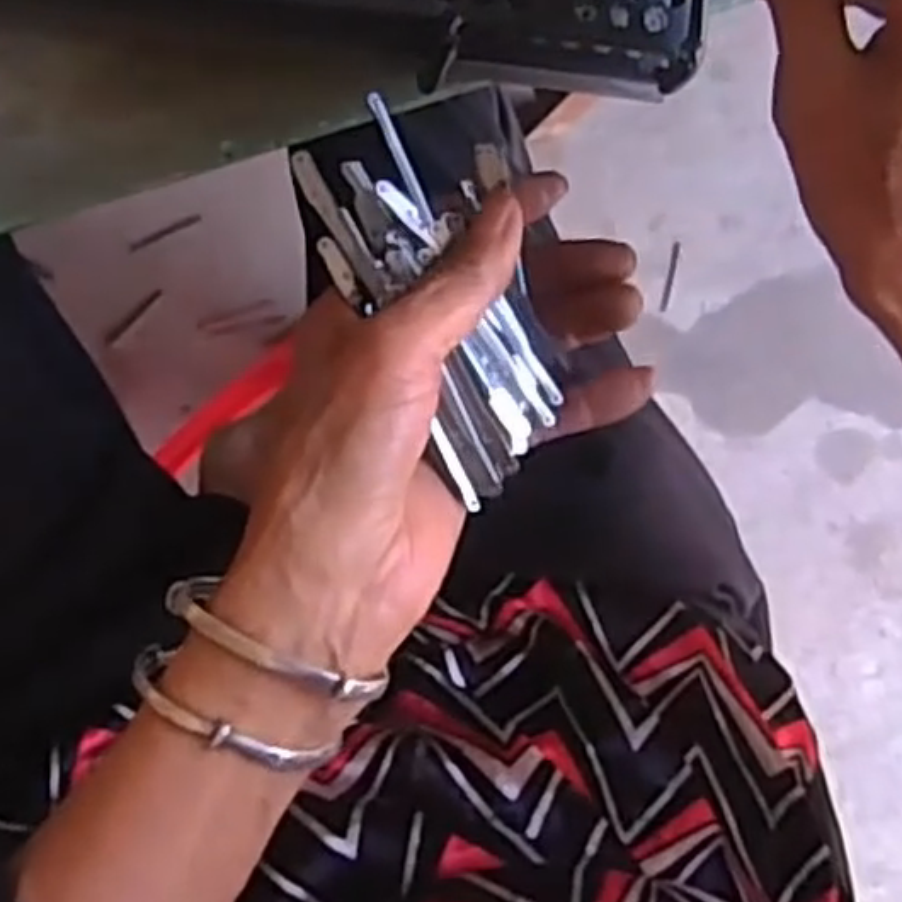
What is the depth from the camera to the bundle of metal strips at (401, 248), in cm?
33.7
